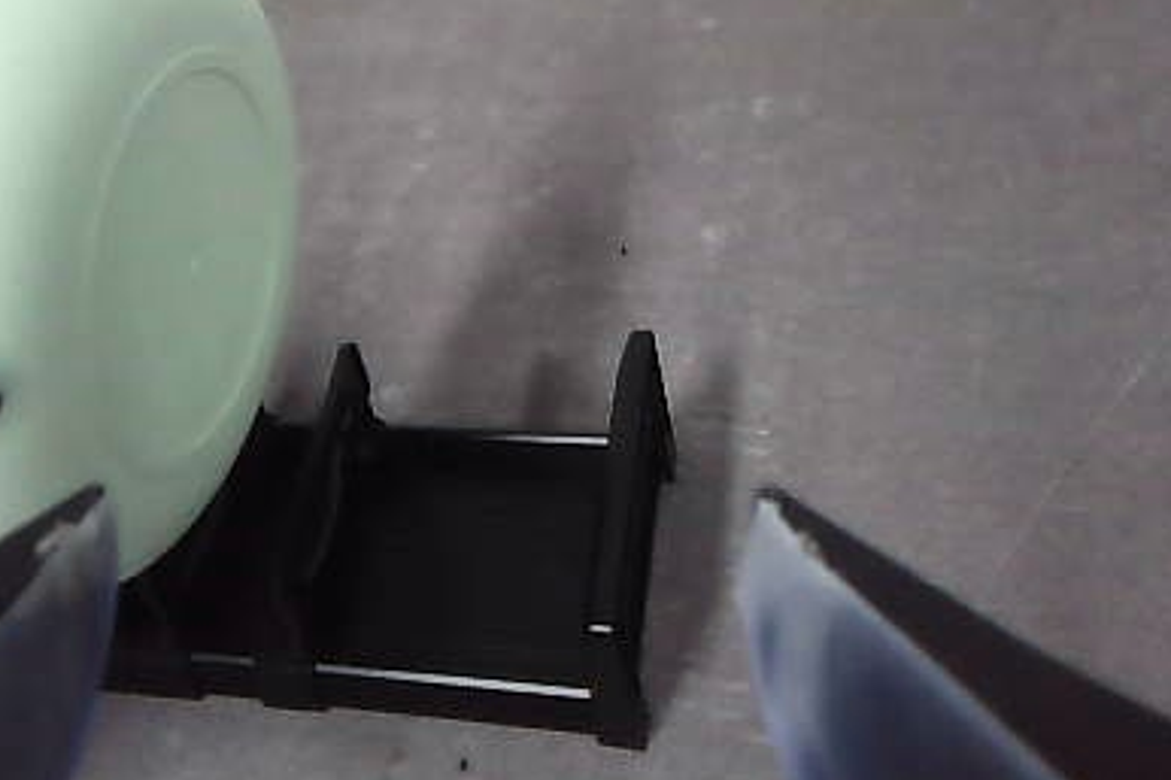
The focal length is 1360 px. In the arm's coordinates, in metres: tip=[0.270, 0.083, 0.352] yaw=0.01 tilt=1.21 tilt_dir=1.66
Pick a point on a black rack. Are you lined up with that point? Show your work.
Black rack: pixel (432, 572)
Going straight down, the gripper lands: below the picture
Error right in the picture ≈ -0.060 m
Error up in the picture ≈ 0.222 m
Picture right, in the arm's axes = (cos(yaw), sin(yaw)) = (cos(0.01), sin(0.01)) = (1.000, 0.010)
Picture up, in the arm's axes = (-sin(yaw), cos(yaw)) = (-0.010, 1.000)
Move = error right × picture right + error up × picture up = -0.060 × (1.000, 0.010) + 0.222 × (-0.010, 1.000) = (-0.062, 0.221) m
Goal = tip + move = (0.270, 0.083) + (-0.062, 0.221) = (0.208, 0.304) m
Distance to move = √((-0.062)² + 0.221²) = 0.230 m
Lined up (within 0.02 m)? 0.230 ≥ 0.02, so no
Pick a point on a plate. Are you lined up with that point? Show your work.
Plate: pixel (83, 238)
Going straight down, the gripper lands: below the picture
Error right in the picture ≈ -0.108 m
Error up in the picture ≈ 0.175 m
Picture right, in the arm's axes = (cos(yaw), sin(yaw)) = (cos(0.01), sin(0.01)) = (1.000, 0.010)
Picture up, in the arm's axes = (-sin(yaw), cos(yaw)) = (-0.010, 1.000)
Move = error right × picture right + error up × picture up = -0.108 × (1.000, 0.010) + 0.175 × (-0.010, 1.000) = (-0.110, 0.174) m
Goal = tip + move = (0.270, 0.083) + (-0.110, 0.174) = (0.160, 0.257) m
Distance to move = √((-0.110)² + 0.174²) = 0.206 m
Lined up (within 0.02 m)? 0.206 ≥ 0.02, so no
